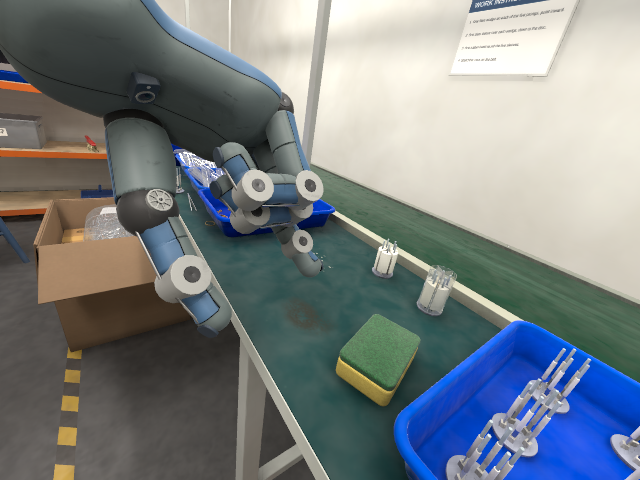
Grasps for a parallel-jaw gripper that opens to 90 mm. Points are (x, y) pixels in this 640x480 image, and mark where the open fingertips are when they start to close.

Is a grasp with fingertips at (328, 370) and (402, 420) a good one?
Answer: No

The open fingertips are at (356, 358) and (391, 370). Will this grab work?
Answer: No

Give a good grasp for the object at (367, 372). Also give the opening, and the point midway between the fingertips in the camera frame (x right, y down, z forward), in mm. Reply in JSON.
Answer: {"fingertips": [[338, 352], [412, 377]], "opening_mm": 87, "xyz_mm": [63, 145, 321]}

